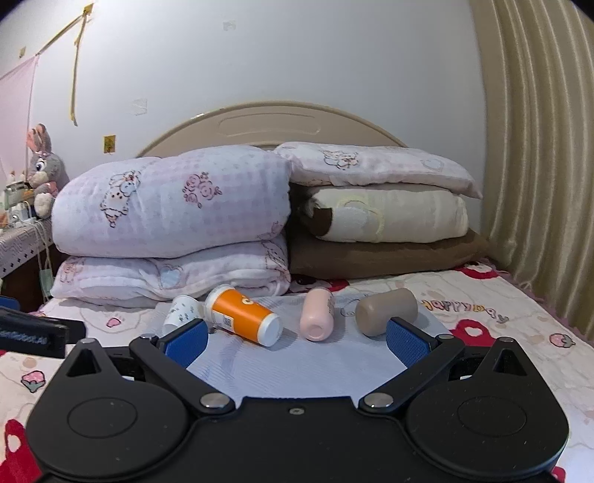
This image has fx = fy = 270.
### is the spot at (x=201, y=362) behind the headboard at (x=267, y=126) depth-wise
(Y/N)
N

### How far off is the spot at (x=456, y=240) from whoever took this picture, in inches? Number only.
30

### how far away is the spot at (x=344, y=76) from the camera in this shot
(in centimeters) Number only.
101

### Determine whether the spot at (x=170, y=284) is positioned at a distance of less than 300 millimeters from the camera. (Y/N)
N

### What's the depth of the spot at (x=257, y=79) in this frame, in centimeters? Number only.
100

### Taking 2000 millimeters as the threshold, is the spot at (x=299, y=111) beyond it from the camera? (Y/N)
N

